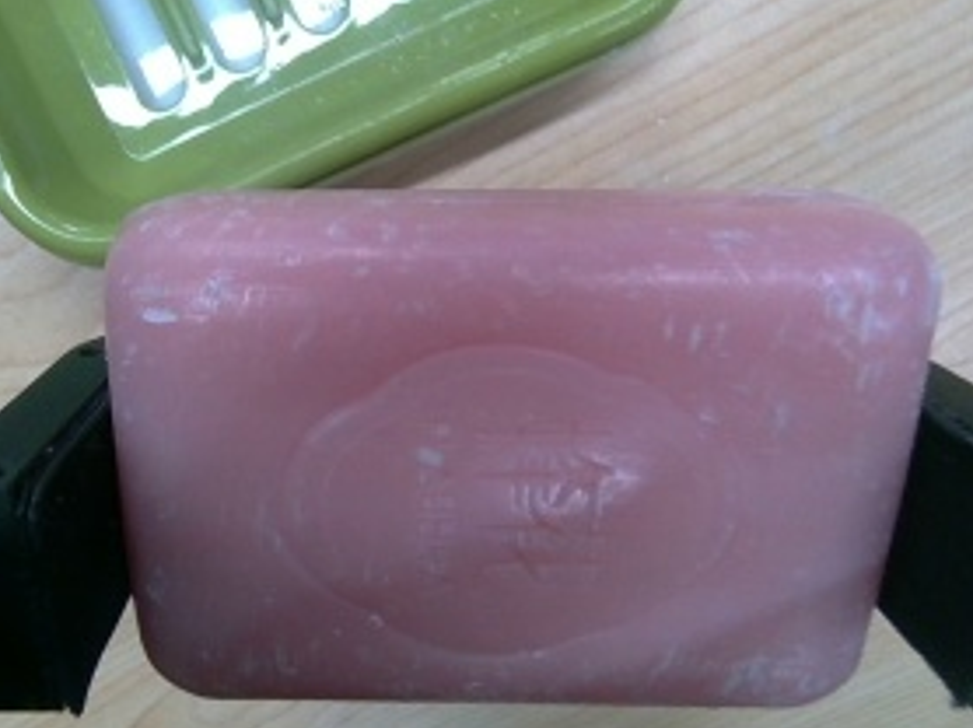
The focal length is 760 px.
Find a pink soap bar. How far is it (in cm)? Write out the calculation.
Position in the image: (519, 418)
Edges: (121, 441), (909, 452)
Apparent size = √((909 - 121)² + (452 - 441)²) = 788 px
Real size ≈ 7.2 cm
Depth = focal length × real size / apparent size = 760 × 7.2 / 788 = 6.9 cm
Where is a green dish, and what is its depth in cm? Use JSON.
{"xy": [390, 57], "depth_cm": 14.3}
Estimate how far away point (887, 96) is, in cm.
15.9
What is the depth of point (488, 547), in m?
0.070
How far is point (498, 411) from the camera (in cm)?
6.5
